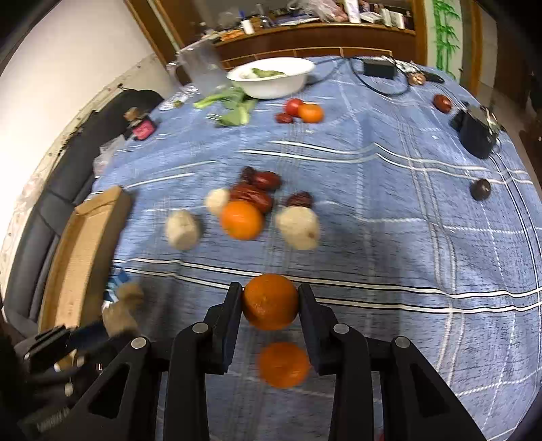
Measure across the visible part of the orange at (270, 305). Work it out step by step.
True size ≈ 3.2 cm
Edges: (270, 273), (270, 330)
Size in the image = 330 - 273 = 57 px
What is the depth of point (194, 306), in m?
0.174
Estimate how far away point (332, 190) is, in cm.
19.1
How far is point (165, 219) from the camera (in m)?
0.237
